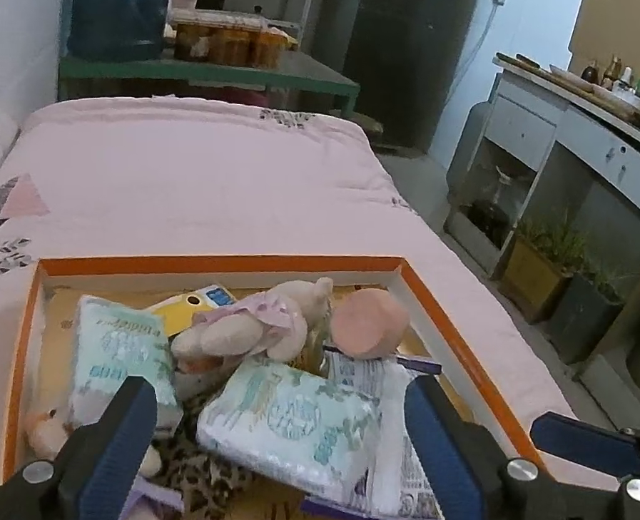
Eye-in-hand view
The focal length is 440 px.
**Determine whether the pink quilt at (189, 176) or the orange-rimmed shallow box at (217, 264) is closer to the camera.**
The orange-rimmed shallow box is nearer the lens.

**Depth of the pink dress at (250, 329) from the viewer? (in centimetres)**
The camera is 20.8 centimetres from the pink dress at (250, 329).

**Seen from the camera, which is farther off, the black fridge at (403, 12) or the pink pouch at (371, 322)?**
the black fridge

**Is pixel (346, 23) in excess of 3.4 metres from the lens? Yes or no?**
no

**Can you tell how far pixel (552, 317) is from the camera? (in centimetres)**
Pixel (552, 317) sits about 131.0 centimetres away.

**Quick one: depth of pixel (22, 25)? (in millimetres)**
It's 483 millimetres away.

